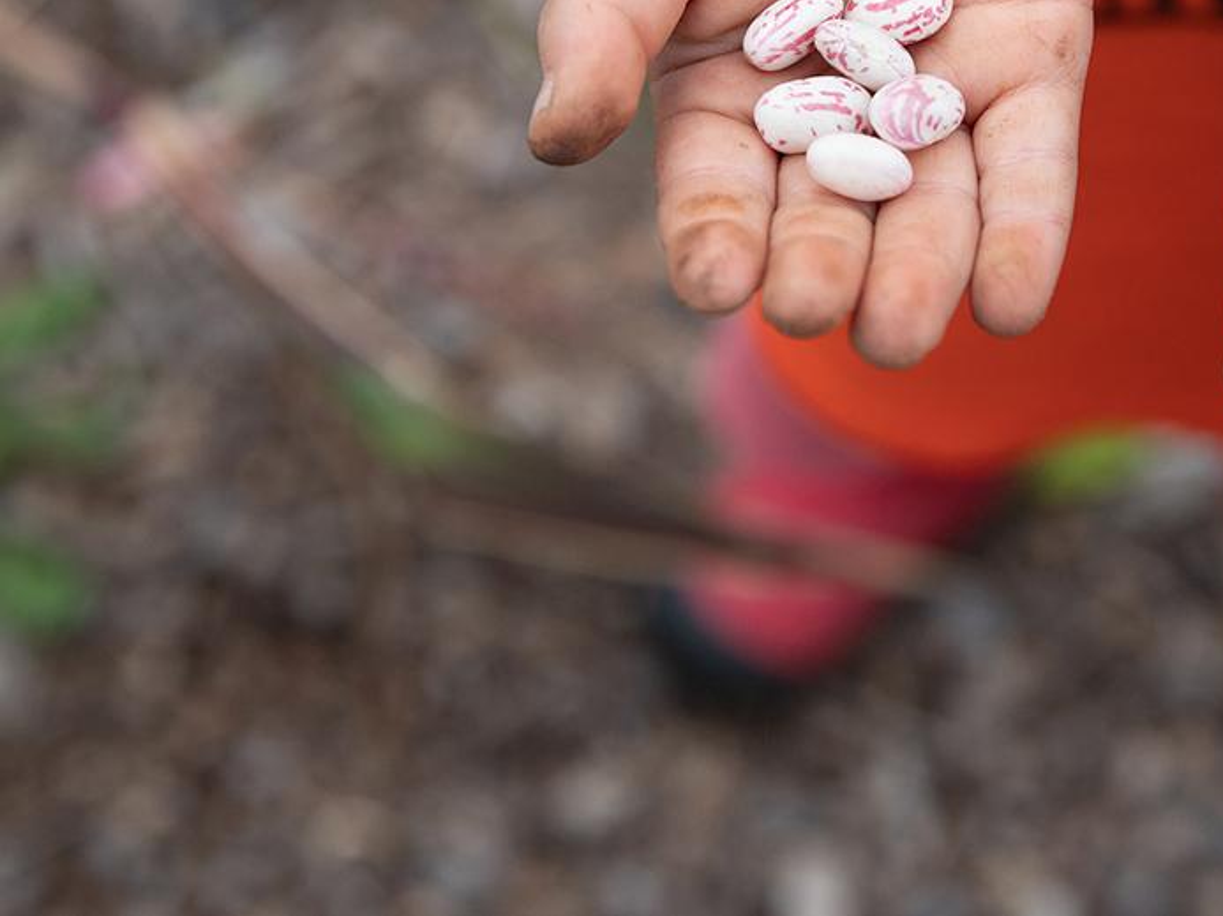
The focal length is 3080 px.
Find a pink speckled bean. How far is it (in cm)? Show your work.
Position in the image: (810, 112)
Endpoints: (752, 126), (865, 99)
Span in pixels = sqrt((865 - 752)^2 + (126 - 99)^2) = 116 px
True span ≈ 1.8 cm
Distance = focal length * true span / span in pixels = 3080 * 1.8 / 116 = 47.8 cm
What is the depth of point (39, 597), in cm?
76.9
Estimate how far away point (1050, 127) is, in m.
0.479
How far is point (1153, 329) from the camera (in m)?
0.637
